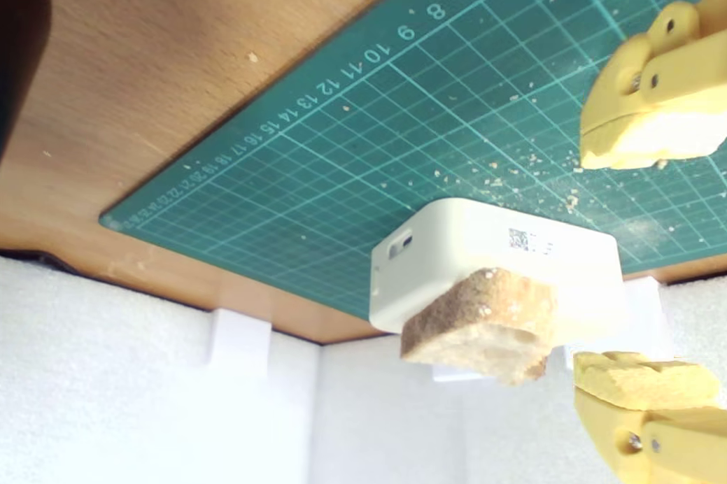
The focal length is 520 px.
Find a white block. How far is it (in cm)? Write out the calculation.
Pixel: (242, 333)
Edges: (238, 376), (242, 314)
Span in the image = √((242 − 238)² + (376 − 314)²) = 62 px
True span ≈ 6.9 cm
Depth = focal length × true span / span in the image = 520 × 6.9 / 62 = 57.9 cm
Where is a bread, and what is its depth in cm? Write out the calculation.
Pixel: (450, 334)
Edges: (425, 308), (553, 337)
Span in the image = √((553 − 425)² + (337 − 308)²) = 131 px
True span ≈ 7.1 cm
Depth = focal length × true span / span in the image = 520 × 7.1 / 131 = 28.2 cm
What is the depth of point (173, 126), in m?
0.287
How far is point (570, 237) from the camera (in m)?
0.333
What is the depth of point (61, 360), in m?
0.478
